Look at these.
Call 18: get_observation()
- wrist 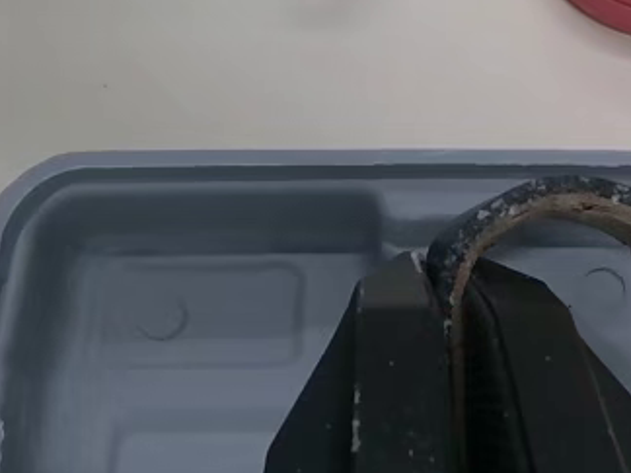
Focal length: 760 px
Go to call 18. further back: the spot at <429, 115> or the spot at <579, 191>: the spot at <429, 115>
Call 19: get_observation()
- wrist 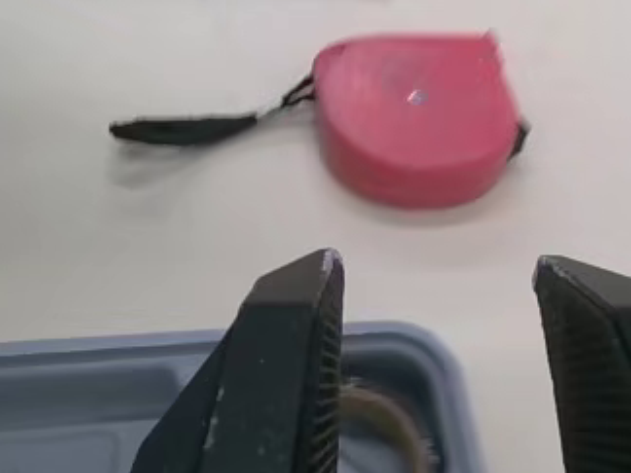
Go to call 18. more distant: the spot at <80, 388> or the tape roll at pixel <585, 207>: the spot at <80, 388>
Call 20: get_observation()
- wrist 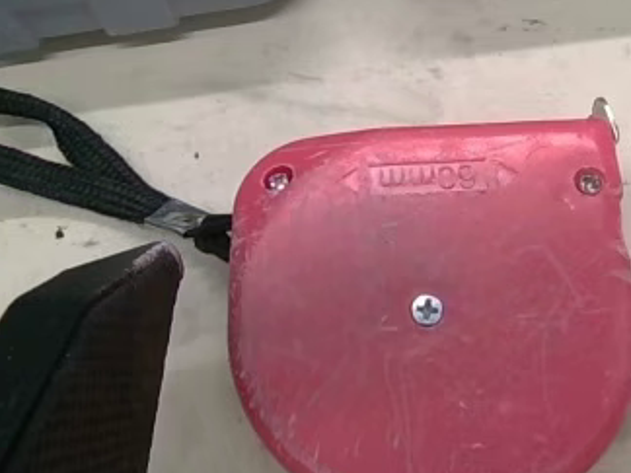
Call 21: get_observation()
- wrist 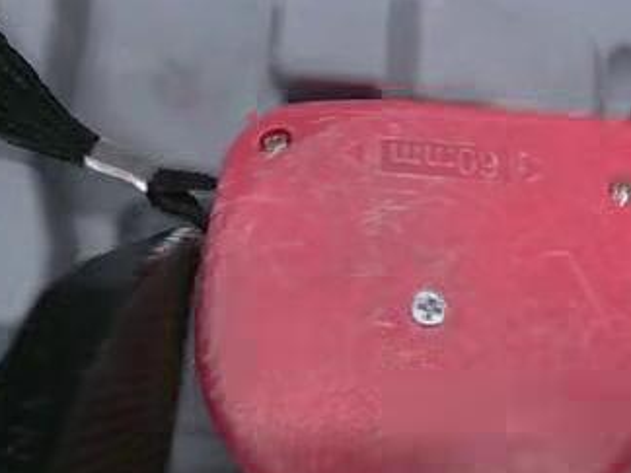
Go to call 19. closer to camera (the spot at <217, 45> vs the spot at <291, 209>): the spot at <291, 209>
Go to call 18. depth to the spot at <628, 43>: 160 mm
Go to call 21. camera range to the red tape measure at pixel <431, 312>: 91 mm
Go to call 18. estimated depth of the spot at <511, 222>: 88 mm
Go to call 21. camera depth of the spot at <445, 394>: 88 mm
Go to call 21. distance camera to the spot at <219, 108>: 116 mm
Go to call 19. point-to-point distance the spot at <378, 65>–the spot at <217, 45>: 63 mm
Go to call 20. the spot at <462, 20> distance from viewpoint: 136 mm
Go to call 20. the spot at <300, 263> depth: 102 mm
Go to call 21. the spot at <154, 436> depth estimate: 88 mm
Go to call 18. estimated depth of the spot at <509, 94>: 156 mm
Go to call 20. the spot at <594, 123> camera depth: 107 mm
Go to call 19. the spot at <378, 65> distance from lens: 218 mm
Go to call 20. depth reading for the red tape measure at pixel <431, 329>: 98 mm
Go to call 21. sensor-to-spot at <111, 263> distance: 88 mm
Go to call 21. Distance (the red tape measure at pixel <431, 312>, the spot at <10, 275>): 56 mm
